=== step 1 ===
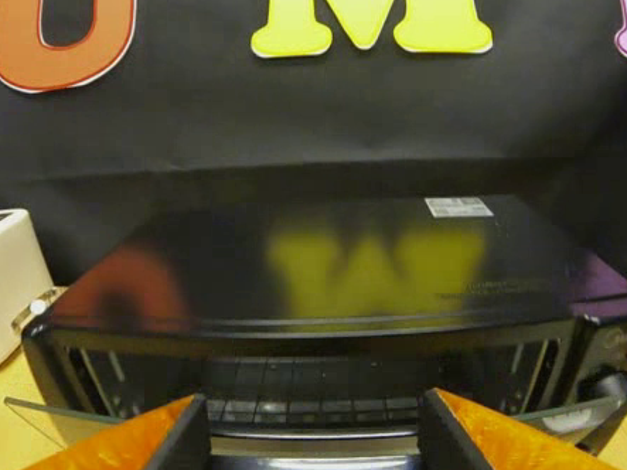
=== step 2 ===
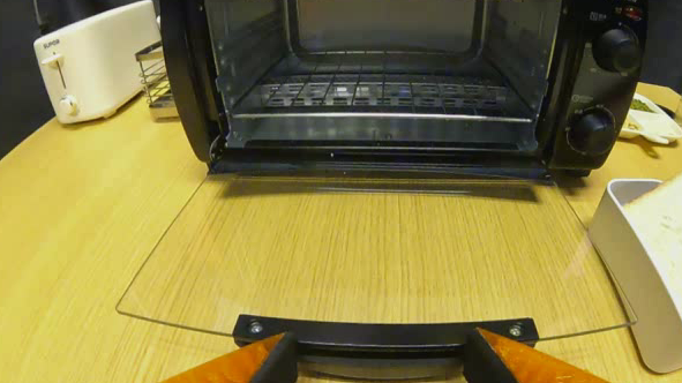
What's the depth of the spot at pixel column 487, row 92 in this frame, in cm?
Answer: 29.9 cm.
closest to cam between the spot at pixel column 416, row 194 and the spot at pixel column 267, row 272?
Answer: The spot at pixel column 267, row 272.
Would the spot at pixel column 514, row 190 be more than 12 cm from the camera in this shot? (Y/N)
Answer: Y.
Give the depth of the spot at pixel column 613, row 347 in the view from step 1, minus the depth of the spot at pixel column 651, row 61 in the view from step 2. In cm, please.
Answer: -33.7 cm.
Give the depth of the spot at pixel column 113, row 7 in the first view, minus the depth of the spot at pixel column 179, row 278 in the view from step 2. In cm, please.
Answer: 30.6 cm.
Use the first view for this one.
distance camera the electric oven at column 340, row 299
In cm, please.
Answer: 19.7 cm.
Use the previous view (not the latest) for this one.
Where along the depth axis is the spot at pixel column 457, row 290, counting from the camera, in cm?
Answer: 19.7 cm.
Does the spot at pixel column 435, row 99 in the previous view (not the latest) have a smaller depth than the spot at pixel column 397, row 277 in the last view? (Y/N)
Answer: N.
